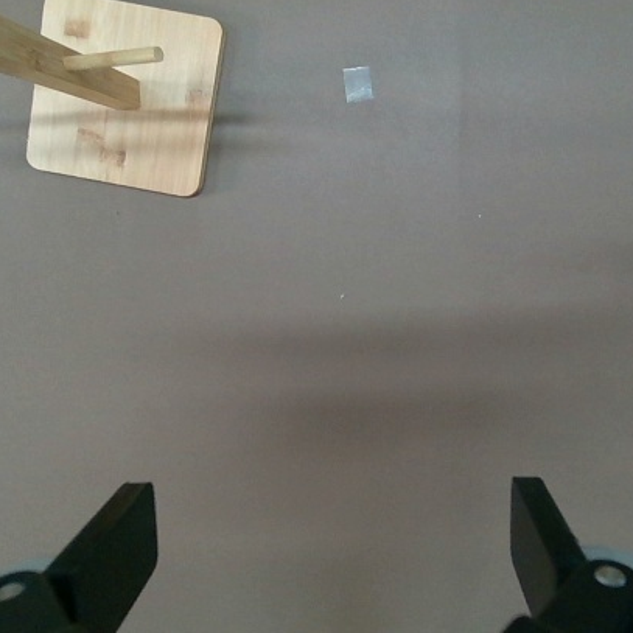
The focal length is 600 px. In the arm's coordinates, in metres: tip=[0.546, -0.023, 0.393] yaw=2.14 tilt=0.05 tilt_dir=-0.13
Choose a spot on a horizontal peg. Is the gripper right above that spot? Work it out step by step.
Horizontal peg: pixel (137, 56)
Where the gripper would land: (378, 278)
Error right in the image ~ -0.145 m
Error up in the image ~ 0.170 m
Image right, in the arm's axes = (cos(yaw), sin(yaw)) = (cos(2.14), sin(2.14)) = (-0.539, 0.842)
Image up, in the arm's axes = (-sin(yaw), cos(yaw)) = (-0.842, -0.539)
Move = error right * image right + error up * image up = -0.145 * (-0.539, 0.842) + 0.170 * (-0.842, -0.539) = (-0.065, -0.214) m
Target = tip + move = (0.546, -0.023) + (-0.065, -0.214) = (0.481, -0.237) m
Distance to move = sqrt((-0.065)**2 + (-0.214)**2) = 0.224 m
Lined up (within 0.02 m)? 0.224 >= 0.02, so no
